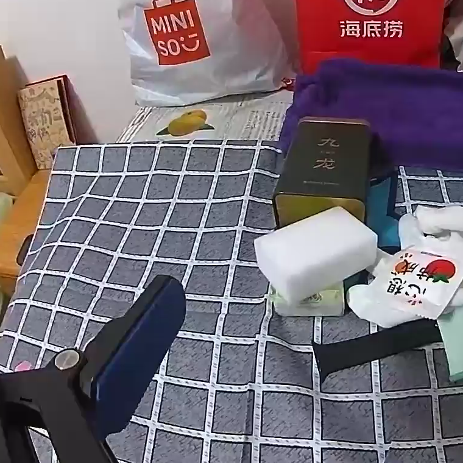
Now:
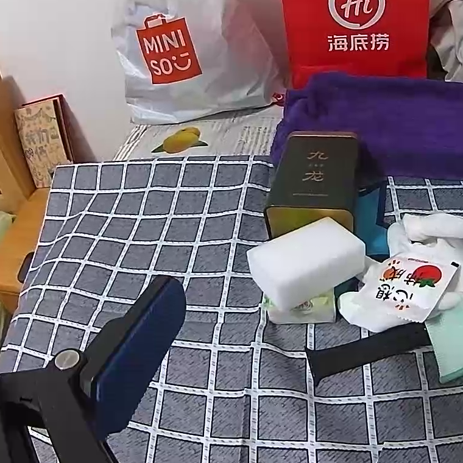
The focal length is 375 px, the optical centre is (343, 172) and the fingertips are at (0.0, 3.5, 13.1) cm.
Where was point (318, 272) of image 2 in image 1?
[328, 263]
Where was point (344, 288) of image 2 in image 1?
[354, 281]
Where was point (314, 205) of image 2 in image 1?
[325, 194]
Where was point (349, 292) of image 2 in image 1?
[359, 285]
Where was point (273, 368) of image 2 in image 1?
[278, 362]
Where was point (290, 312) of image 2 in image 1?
[297, 304]
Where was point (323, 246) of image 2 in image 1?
[333, 236]
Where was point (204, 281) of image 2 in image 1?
[208, 269]
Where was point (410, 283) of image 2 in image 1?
[423, 278]
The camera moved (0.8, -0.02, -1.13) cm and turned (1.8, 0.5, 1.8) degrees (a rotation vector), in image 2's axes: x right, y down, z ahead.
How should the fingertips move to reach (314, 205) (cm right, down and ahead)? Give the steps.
Same point in image 1: (325, 194)
Lens distortion: small
With the camera's turn undone = (325, 194) rotated by (-1.8, -0.5, -1.8) degrees = (323, 206)
Shift in x = 323 - 314 = 9 px, too small to triangulate
Estimated depth ≈ 31.8 cm
Right of the camera = (x - centre x) × depth / focal length = (314 - 343) × 31.8 / 375 = -2.5 cm
Down from the camera = (y - centre y) × depth / focal length = (205 - 172) × 31.8 / 375 = 2.8 cm
From the fingertips = (right, down, depth) - fingertips = (-2.5, 2.8, 31.8) - (0.0, 3.5, 13.1) = (-2.5, -0.7, 18.7) cm
If I closed now, would that point be between the fingertips? no
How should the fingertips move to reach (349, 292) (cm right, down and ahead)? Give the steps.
Same point in image 1: (359, 285)
Lens distortion: small
With the camera's turn undone = (359, 285) rotated by (-1.8, -0.5, -1.8) degrees = (360, 297)
Shift in x = 360 - 349 = 11 px
Pixels from centre = 360 - 343 = 17 px
Depth = (focal length × move right - pixels from centre × move ahead) / shift = (375 × 0.8 - 17 × (-1.13)) / 11 = (300 - (-19.21)) / 11 = 319.21 / 11 = 29.0 cm
Right of the camera ≈ 0.5 cm
Down from the camera ≈ 9.7 cm
From the fingertips = (right, down, depth) - fingertips = (0.5, 9.7, 29.0) - (0.0, 3.5, 13.1) = (0.5, 6.2, 15.9) cm
If I closed now, would that point be between the fingertips? no
